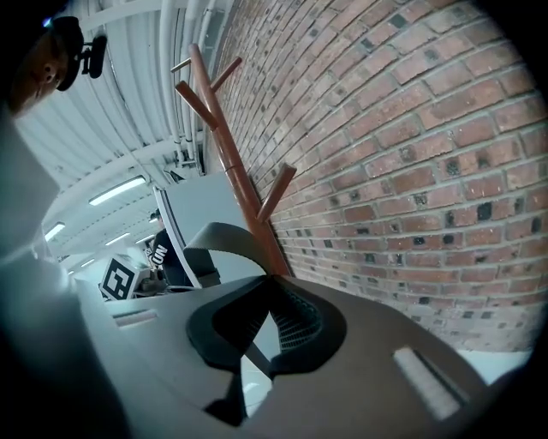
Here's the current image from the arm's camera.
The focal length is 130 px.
Between the spot at (264, 231) and the spot at (241, 221), the one closer to the camera is the spot at (264, 231).
Between the spot at (304, 133) and the spot at (369, 194), the one closer to the camera is the spot at (369, 194).
Between the spot at (359, 195) and the spot at (226, 155), the one closer to the camera is the spot at (226, 155).
The Euclidean distance from the spot at (226, 155) to the spot at (304, 133) measures 14.2in.
Along the camera's viewing axis, the spot at (169, 144) is 62.3in out.
A string stretched from the spot at (241, 221) to the spot at (169, 144) would measure 82.0in.
